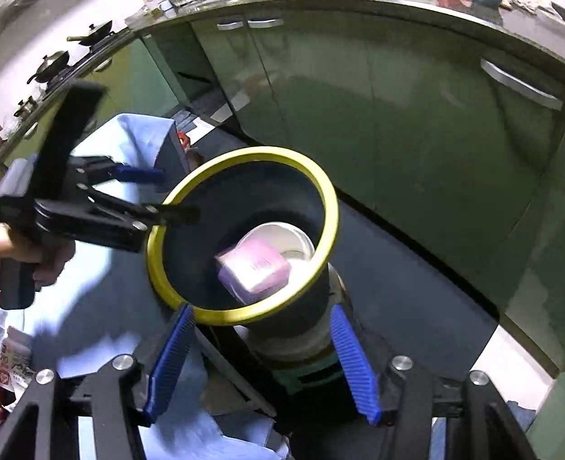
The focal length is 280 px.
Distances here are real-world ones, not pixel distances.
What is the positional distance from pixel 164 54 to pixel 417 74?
1467 millimetres

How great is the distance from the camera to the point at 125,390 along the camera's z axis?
0.196 feet

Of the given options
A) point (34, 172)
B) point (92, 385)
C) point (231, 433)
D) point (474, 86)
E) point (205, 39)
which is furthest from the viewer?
point (205, 39)

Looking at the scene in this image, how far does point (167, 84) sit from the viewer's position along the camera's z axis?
66.69 inches

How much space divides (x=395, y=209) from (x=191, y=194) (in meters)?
0.66

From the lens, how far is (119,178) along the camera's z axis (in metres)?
0.23

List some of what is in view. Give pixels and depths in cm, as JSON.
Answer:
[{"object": "bin", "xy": [328, 214], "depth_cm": 27.9}, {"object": "blue cloth", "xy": [192, 437], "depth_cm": 19.2}]

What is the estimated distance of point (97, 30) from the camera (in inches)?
49.24

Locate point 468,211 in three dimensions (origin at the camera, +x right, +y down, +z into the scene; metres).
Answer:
(0.445, -0.048, 0.558)

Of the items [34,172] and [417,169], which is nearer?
[34,172]

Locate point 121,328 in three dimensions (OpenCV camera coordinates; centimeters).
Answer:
(-14.9, 9.1, 21.7)

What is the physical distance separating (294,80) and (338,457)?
1.12m

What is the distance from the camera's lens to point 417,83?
43.6 centimetres

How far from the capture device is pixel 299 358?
50.0cm

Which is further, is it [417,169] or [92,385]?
[417,169]

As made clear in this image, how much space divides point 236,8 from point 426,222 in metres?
0.83

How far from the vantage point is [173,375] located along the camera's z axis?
8.1 cm

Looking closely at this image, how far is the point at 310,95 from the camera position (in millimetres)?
737
